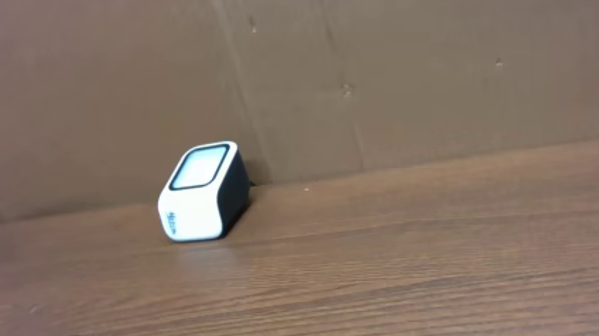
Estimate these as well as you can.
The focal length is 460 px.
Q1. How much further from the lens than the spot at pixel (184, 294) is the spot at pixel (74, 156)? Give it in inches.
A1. About 13.1 inches

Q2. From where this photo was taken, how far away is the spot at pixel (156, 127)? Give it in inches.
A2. About 29.2 inches

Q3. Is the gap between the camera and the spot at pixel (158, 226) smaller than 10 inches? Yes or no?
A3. No

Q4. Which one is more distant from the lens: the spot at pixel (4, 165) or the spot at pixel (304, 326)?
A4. The spot at pixel (4, 165)

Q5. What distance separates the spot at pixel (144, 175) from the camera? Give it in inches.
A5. About 31.2 inches

